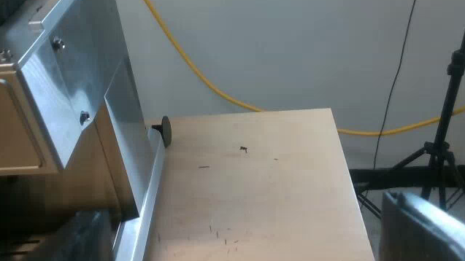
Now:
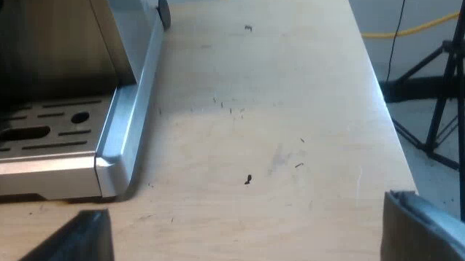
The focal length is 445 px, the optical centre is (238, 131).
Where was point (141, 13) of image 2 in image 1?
[146, 145]
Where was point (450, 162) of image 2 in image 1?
hidden
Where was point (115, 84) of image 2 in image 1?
[119, 219]
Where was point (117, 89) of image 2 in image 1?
[121, 224]
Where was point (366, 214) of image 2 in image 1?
out of view
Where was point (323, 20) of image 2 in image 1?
[312, 145]
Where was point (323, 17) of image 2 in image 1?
[312, 141]
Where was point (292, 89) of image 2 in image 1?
[283, 219]
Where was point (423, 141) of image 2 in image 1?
hidden
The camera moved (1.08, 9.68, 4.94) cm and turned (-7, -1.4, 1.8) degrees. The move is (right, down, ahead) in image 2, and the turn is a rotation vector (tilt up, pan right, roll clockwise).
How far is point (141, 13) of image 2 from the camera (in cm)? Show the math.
Match in image 1: (146, 145)
Lens distortion: small
Corrected for the turn = (146, 145) rotated by (7, 1.4, -1.8) degrees = (157, 93)
Disparity in y = 93 - 13 = 80 px
Pixels from centre = 93 - 131 = -38 px
Depth = (focal length × move down - pixels from centre × move ahead) / disparity = (445 × 9.68 - (-38) × 4.94) / 80 = (4307.6 - (-187.72)) / 80 = 4495.32 / 80 = 56.2 cm
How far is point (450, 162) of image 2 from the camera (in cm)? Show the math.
Match in image 1: hidden, so can't triangulate
Estimated depth ≈ 137.0 cm
